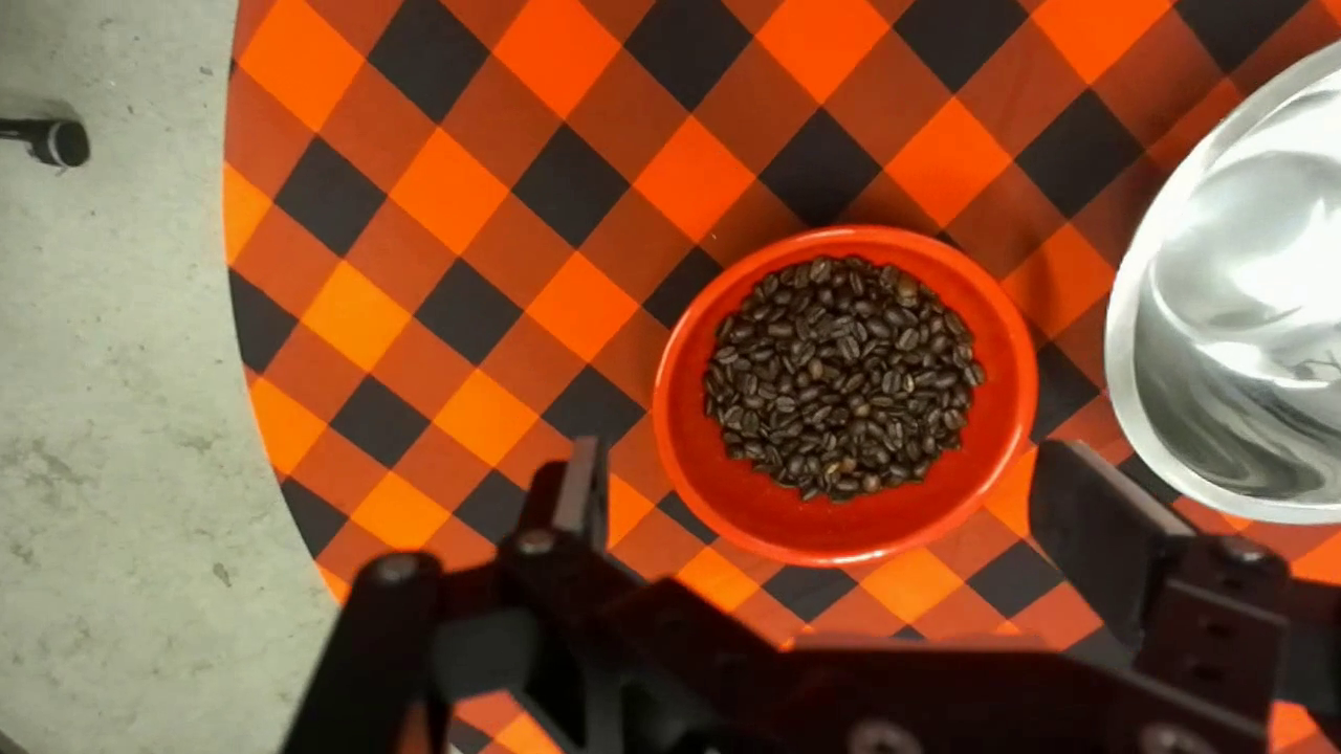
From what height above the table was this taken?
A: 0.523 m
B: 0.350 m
B
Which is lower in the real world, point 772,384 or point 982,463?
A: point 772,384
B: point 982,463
A
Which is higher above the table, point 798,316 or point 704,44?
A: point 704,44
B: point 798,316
B
